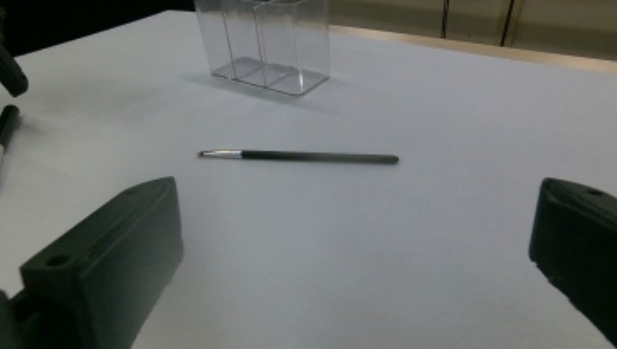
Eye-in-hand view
- depth of the thin brush @ [298, 158]
[A] 270 millimetres [B] 130 millimetres [C] 187 millimetres
- A
- What's the camera depth reading for the organizer @ [261, 32]?
[A] 180 millimetres [B] 329 millimetres [C] 54 millimetres [D] 99 millimetres
- B
- Give me the depth of the spot at pixel [303, 321].
[A] 170 millimetres [B] 56 millimetres [C] 98 millimetres [D] 32 millimetres
- A
- What's the camera depth reading for the spot at pixel [520, 71]?
[A] 364 millimetres [B] 660 millimetres
- A
- How far into the scene is the spot at pixel [311, 146], counting from the camera?
[A] 284 millimetres [B] 618 millimetres
- A
- Please estimate how far the organizer @ [261, 32] lies from the thin brush @ [298, 158].
[A] 135 millimetres [B] 91 millimetres
- A
- For this photo, is the spot at pixel [295, 223] or the spot at pixel [94, 71] closer to the camera?
[A] the spot at pixel [295, 223] [B] the spot at pixel [94, 71]
- A
